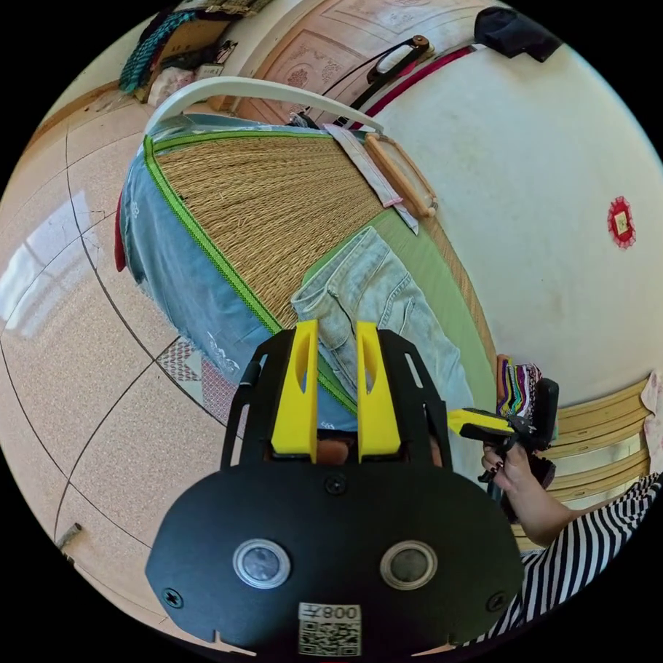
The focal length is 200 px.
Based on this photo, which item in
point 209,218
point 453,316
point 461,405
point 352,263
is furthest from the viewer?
point 453,316

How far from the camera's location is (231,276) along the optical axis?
0.849 feet

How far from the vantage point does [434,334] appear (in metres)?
0.55

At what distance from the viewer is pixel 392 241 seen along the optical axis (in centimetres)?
62.0

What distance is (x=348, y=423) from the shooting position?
1.236ft

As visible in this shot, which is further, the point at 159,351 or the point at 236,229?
the point at 159,351

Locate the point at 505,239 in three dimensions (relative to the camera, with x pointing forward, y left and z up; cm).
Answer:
(93.8, -110.2, 58.6)

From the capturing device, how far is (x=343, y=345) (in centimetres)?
29.9

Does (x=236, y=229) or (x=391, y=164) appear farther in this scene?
(x=391, y=164)

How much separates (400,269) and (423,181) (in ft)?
3.18

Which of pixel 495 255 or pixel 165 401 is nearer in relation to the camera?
pixel 165 401

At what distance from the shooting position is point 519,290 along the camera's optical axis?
3.480 ft

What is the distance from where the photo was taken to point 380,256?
17.43 inches

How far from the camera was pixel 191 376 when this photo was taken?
0.79 metres

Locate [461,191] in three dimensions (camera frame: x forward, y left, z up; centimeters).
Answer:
(91.9, -78.2, 85.7)

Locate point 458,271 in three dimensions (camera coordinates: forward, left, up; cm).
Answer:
(109.0, -78.5, 37.4)

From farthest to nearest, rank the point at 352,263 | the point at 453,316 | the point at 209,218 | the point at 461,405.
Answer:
1. the point at 453,316
2. the point at 461,405
3. the point at 352,263
4. the point at 209,218

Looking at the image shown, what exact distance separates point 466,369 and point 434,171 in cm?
115.4

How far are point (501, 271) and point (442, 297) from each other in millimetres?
813

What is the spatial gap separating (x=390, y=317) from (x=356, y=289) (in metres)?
0.10

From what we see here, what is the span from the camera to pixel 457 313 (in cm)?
85.3

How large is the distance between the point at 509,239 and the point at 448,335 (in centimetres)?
93.3

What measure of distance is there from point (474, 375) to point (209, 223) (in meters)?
1.10
